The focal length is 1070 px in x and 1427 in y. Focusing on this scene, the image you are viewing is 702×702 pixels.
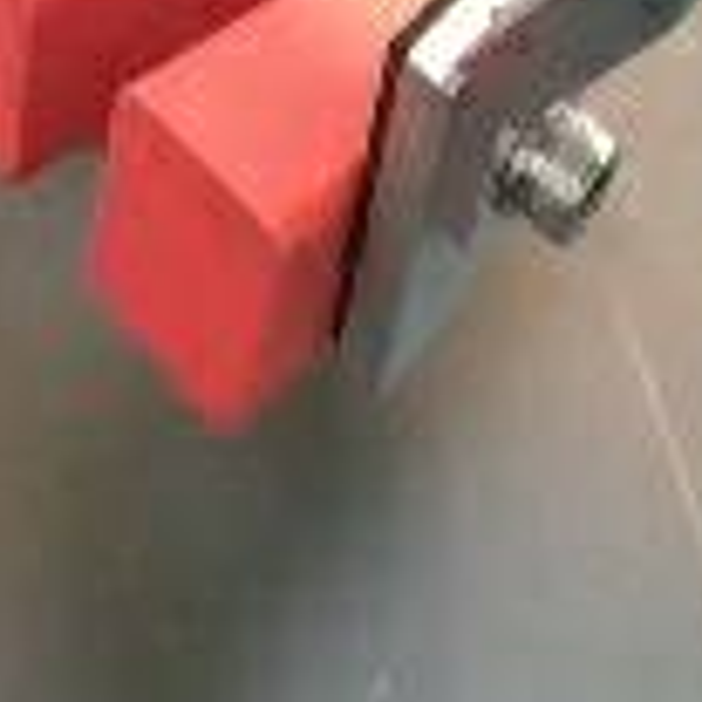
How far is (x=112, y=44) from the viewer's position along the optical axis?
0.142 metres

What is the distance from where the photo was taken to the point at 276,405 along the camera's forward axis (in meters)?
0.250

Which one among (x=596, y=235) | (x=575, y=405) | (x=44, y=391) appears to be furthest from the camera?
(x=596, y=235)

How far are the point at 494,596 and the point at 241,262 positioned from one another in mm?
134

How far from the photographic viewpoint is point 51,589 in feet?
0.724

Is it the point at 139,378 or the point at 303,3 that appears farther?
the point at 139,378

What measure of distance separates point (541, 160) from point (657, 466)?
0.514 feet

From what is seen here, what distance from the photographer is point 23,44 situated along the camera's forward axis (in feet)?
0.419

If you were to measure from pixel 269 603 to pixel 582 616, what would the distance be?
0.215 ft

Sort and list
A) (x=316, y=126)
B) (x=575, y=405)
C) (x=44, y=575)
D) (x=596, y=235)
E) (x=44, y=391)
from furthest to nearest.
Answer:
(x=596, y=235)
(x=575, y=405)
(x=44, y=391)
(x=44, y=575)
(x=316, y=126)

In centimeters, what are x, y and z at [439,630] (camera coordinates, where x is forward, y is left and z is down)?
(23.1, -1.8, 4.4)

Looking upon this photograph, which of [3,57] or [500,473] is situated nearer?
[3,57]

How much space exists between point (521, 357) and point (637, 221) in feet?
0.159

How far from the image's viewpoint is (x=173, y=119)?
121 mm

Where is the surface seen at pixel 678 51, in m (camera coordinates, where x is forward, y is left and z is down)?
(0.324, -0.090, -0.064)

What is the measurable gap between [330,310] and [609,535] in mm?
133

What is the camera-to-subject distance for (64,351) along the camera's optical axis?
0.248 m

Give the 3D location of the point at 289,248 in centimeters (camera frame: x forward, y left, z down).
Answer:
(11.6, 0.7, -0.8)

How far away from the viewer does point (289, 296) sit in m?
0.121

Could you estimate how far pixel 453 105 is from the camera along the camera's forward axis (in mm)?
111

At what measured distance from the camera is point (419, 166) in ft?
0.382

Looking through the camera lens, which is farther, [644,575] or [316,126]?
[644,575]

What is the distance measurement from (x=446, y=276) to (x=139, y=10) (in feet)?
0.167
